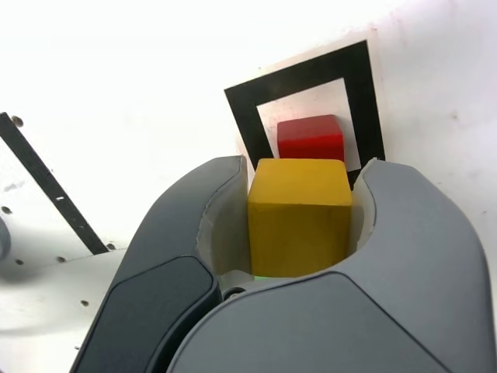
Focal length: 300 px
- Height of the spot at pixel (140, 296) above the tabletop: 17.2 cm
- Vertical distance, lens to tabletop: 21.6 cm
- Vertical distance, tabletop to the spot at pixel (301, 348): 18.5 cm
